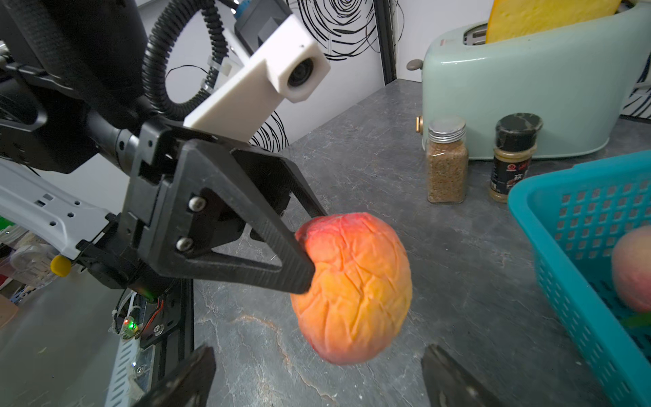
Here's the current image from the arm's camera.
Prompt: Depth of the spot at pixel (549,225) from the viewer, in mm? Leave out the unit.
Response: 218

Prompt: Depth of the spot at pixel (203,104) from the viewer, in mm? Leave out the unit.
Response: 130

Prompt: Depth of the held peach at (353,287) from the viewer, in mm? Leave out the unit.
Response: 96

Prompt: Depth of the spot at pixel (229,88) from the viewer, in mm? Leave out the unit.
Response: 125

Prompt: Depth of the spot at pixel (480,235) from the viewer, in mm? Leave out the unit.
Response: 298

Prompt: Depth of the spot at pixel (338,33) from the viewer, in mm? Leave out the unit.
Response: 650

